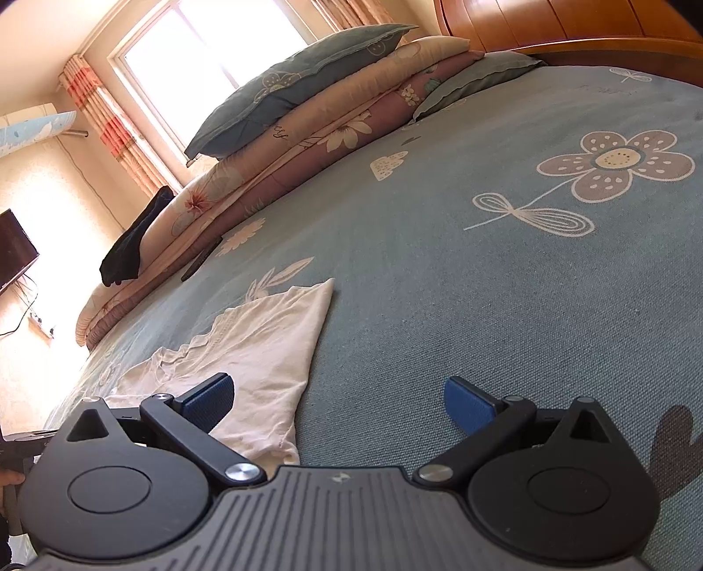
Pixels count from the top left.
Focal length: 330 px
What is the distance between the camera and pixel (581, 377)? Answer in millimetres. In camera coordinates, pixel (581, 377) has a depth of 113 mm.
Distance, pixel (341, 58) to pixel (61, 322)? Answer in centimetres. The estimated distance from pixel (61, 322) to pixel (341, 58) is 209.3 cm.
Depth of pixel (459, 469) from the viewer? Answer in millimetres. The distance between the lens and pixel (459, 469) is 57 mm.
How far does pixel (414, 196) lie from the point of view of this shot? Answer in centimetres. The estimated depth of pixel (414, 196) from the camera is 35.3 cm.
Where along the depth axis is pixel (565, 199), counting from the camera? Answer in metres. The depth of pixel (565, 199) is 0.199 m.
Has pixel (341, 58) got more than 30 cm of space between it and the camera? yes
